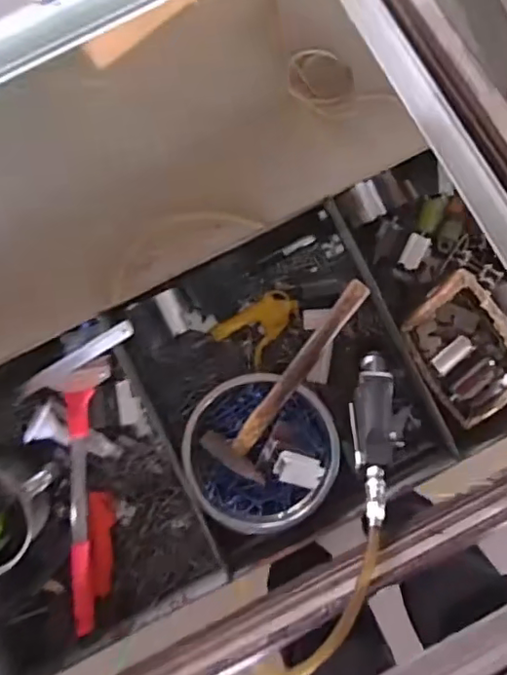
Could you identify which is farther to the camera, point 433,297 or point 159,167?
point 159,167

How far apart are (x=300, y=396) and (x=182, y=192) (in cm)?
75.1

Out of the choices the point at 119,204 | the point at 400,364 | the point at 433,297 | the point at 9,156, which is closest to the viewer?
the point at 433,297

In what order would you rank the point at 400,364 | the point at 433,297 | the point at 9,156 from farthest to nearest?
the point at 9,156 > the point at 400,364 > the point at 433,297

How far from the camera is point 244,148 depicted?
1.361 m

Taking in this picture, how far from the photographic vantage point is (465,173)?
1.762 feet

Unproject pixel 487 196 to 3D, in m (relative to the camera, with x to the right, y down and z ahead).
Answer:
(0.221, -0.133, 0.523)

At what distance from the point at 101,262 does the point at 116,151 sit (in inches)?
9.82

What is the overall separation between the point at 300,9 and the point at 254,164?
0.354 metres

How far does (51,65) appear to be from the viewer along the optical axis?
3.666 feet

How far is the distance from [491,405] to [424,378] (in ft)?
0.321

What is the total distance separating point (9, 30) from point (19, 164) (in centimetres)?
79.1

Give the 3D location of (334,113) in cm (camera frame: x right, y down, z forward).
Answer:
(19.4, -53.5, 132.8)

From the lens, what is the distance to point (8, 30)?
405 millimetres

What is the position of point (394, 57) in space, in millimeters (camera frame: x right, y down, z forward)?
(152, -302, 594)

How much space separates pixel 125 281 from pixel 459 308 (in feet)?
2.681

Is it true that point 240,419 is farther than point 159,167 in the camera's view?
No

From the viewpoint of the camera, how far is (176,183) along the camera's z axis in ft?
4.411

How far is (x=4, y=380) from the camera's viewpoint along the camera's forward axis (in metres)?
0.806

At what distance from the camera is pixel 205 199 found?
1.380 meters

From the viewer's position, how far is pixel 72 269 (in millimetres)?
1267

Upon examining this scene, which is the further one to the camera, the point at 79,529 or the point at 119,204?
the point at 119,204

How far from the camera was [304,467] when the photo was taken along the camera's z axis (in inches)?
29.35
